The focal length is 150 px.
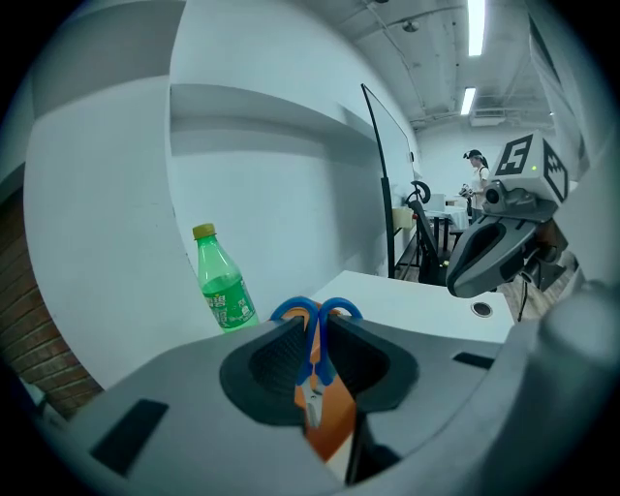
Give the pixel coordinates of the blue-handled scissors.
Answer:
[315,339]

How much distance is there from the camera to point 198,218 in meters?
0.393

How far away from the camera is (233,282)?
18.1 cm

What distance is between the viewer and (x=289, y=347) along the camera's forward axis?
0.078 meters

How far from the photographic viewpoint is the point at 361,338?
66 millimetres

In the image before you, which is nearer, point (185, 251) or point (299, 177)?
point (185, 251)

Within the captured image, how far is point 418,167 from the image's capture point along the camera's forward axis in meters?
3.028

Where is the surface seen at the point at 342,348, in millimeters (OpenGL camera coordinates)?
(20, -67, -82)

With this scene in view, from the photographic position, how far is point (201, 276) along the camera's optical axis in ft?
0.536

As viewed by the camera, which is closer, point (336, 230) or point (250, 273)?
point (250, 273)

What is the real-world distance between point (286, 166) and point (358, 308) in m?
0.633

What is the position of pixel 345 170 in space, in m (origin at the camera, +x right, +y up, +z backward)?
(0.230, 0.513, -0.913)

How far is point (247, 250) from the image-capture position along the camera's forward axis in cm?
51.8

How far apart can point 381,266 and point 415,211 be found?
795 millimetres

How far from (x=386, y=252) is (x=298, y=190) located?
4.208ft

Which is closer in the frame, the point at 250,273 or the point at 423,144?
the point at 250,273

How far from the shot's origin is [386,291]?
442 mm

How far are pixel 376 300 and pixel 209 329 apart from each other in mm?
459
